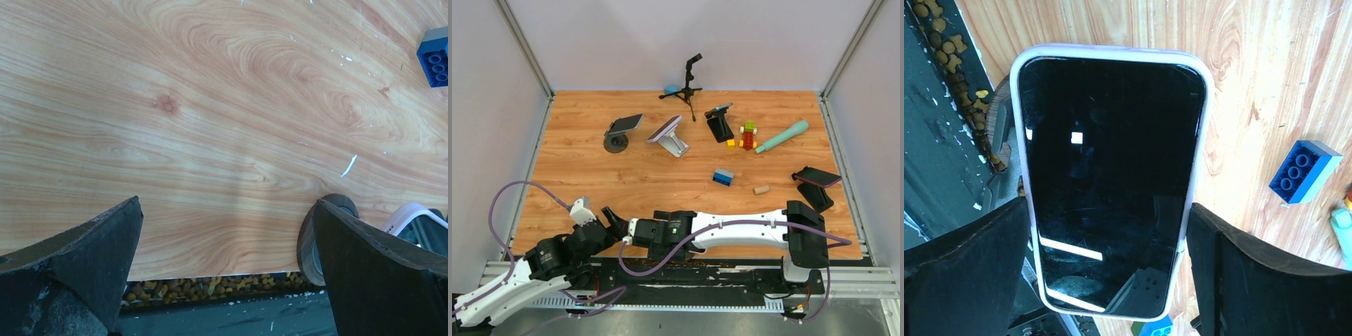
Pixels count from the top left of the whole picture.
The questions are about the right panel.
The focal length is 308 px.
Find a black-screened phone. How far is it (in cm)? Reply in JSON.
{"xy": [1105, 161], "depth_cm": 12.7}
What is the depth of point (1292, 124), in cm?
30.7
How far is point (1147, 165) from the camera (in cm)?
12.6
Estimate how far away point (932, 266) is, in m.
0.070
